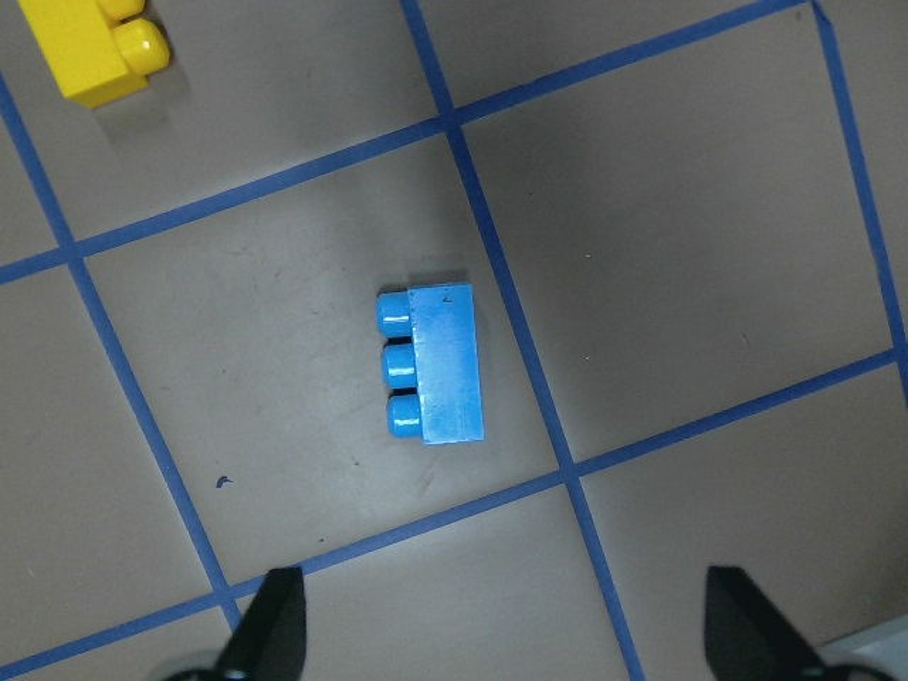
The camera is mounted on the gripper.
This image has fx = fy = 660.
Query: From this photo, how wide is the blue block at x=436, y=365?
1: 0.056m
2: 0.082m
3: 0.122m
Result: 1
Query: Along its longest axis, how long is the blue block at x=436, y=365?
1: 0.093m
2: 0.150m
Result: 1
